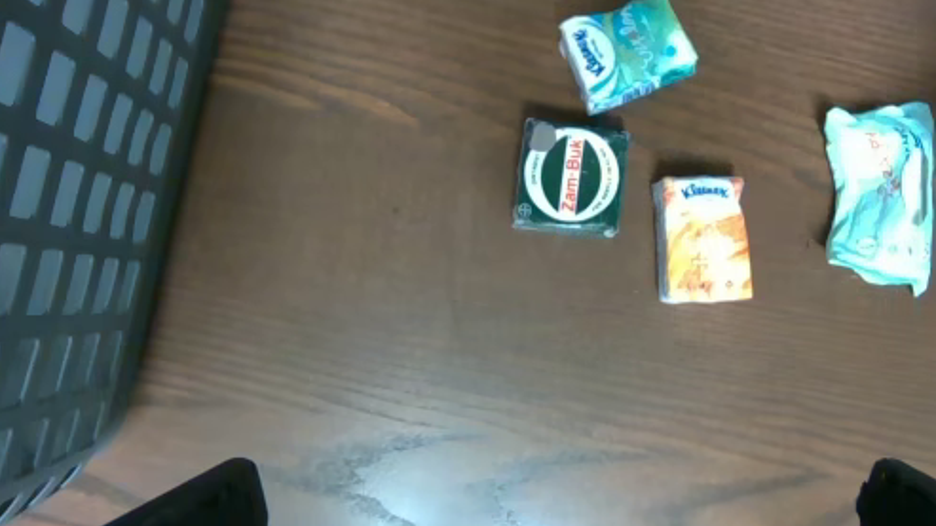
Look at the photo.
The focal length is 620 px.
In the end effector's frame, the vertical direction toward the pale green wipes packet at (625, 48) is up.
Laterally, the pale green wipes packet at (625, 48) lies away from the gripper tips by 3.9 cm right.
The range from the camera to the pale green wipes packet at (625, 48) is 35.7 cm.
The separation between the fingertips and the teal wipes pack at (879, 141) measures 37.1 cm.
